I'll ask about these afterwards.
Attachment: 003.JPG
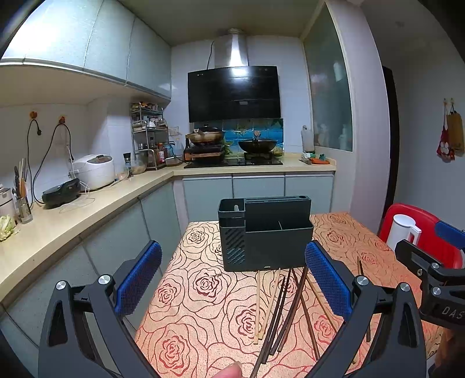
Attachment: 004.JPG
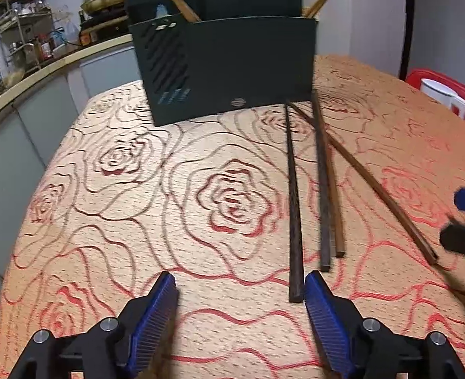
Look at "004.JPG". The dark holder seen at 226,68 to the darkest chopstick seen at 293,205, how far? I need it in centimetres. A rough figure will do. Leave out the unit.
18
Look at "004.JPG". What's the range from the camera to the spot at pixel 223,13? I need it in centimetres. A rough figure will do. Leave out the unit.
24
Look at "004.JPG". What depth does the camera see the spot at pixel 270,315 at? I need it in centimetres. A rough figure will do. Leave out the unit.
11
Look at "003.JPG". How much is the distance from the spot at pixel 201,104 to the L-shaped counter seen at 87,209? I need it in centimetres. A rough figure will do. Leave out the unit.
134
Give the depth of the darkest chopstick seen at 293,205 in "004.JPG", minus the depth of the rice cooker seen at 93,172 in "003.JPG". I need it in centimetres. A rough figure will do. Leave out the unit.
-66
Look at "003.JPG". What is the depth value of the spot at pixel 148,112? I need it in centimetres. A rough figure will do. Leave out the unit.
135
